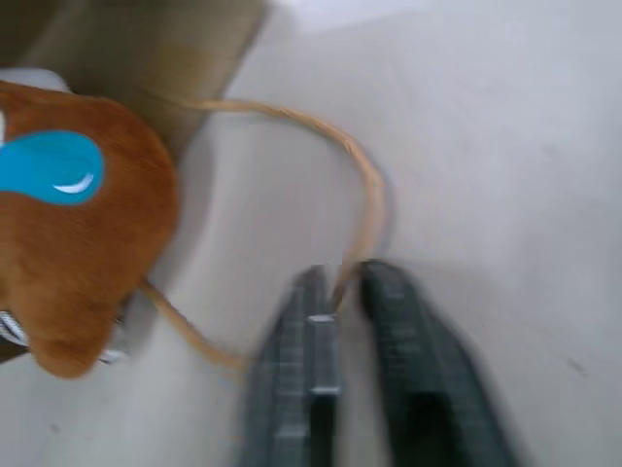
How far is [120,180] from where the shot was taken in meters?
0.124

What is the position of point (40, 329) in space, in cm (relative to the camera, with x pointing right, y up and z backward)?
(-7.8, -2.8, -11.0)

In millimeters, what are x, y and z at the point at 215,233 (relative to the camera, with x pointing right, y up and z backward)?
(-33, 0, -137)

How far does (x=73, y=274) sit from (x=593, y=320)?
138mm

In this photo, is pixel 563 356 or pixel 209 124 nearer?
pixel 563 356

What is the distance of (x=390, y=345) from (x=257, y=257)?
0.217 ft

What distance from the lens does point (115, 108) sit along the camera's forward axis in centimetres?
13.3

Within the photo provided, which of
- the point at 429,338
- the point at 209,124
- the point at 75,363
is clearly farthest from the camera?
the point at 209,124

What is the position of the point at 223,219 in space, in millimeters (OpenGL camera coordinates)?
(-30, 5, -138)

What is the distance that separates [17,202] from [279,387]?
0.338 feet

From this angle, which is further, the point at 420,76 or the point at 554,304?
the point at 420,76

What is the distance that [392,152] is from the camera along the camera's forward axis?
4.76 inches

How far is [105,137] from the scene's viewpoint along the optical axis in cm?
12.5

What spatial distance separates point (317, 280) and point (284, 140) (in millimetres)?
70

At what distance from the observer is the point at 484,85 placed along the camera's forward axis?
0.389 feet

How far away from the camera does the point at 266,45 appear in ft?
0.539

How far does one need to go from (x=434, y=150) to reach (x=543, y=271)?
4.6 centimetres

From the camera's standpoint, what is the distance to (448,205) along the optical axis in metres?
0.109

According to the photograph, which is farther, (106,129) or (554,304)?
(106,129)

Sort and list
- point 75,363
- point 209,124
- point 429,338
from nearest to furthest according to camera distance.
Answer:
1. point 429,338
2. point 75,363
3. point 209,124

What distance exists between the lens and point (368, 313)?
0.088 meters

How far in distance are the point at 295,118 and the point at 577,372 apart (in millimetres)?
112

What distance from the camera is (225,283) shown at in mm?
127
